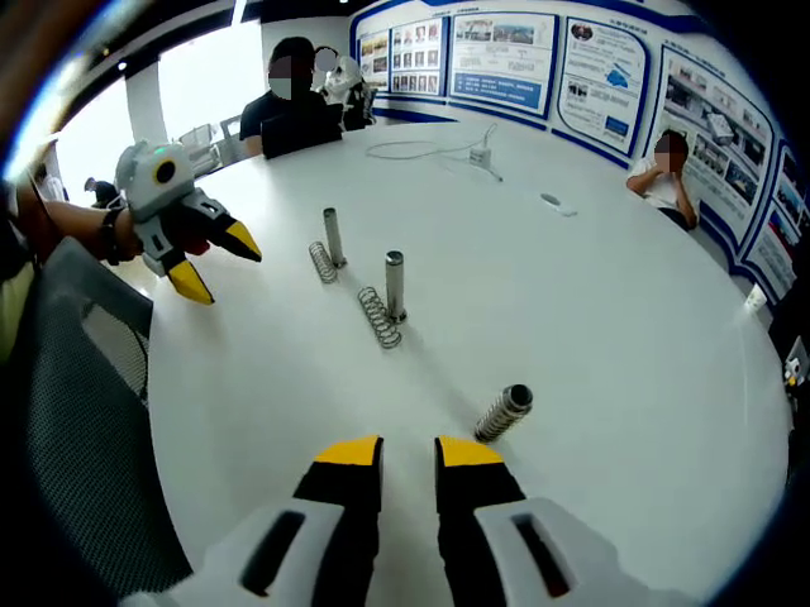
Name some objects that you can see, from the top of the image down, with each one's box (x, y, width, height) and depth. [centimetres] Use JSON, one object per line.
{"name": "black laptop", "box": [261, 104, 82, 55], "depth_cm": 52.8}
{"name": "white power adapter", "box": [468, 132, 36, 50], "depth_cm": 43.4}
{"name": "metal pin", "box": [323, 207, 24, 61], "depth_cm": 20.1}
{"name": "metal spring", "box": [309, 242, 29, 43], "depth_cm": 24.2}
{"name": "metal pin", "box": [386, 250, 20, 74], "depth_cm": 19.2}
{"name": "metal spring", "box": [358, 287, 44, 62], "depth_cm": 19.2}
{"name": "metal spring", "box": [475, 384, 58, 59], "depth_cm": 10.0}

